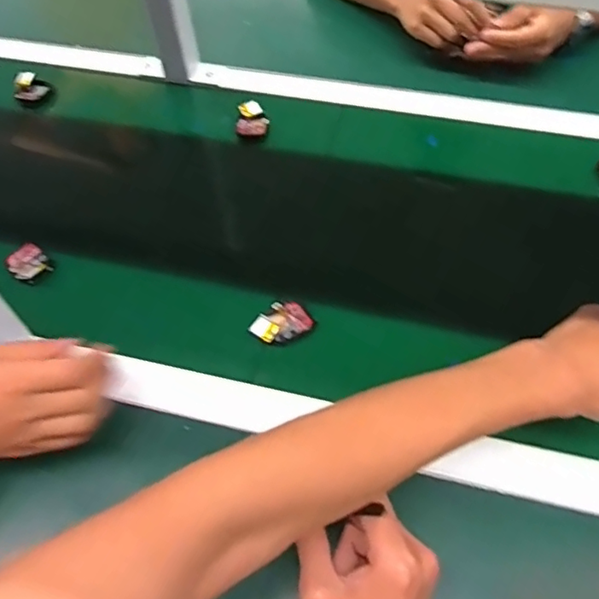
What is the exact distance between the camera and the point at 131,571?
9.81 inches

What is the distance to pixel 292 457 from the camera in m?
0.299

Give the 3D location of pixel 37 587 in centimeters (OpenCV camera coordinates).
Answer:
(-10.5, 11.6, 24.0)

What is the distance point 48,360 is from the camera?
16.80 inches

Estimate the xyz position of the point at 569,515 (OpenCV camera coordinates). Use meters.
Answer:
(0.204, 0.162, 0.432)

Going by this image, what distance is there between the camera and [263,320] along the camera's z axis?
527 mm

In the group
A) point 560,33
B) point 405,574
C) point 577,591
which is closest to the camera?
point 405,574

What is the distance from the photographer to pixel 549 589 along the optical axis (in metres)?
0.413

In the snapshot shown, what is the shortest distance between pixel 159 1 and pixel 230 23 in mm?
263

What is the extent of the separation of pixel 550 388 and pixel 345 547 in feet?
0.574

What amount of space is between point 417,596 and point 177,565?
6.38 inches

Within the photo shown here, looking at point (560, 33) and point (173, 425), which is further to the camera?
point (560, 33)

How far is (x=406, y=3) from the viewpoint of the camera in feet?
2.395

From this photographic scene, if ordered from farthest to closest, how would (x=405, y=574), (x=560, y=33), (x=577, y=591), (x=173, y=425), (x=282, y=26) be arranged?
(x=282, y=26)
(x=560, y=33)
(x=173, y=425)
(x=577, y=591)
(x=405, y=574)

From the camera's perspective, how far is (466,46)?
70.0 cm

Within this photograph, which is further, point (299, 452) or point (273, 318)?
point (273, 318)

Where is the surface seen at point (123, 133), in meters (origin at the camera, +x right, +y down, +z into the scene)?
(-0.461, -0.438, 1.482)

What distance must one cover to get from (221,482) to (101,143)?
1.359m

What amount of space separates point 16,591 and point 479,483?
327 millimetres

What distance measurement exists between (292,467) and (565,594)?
25.5 cm

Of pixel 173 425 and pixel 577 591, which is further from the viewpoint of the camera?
pixel 173 425

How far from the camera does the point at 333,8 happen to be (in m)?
0.862

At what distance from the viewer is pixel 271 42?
0.931 m
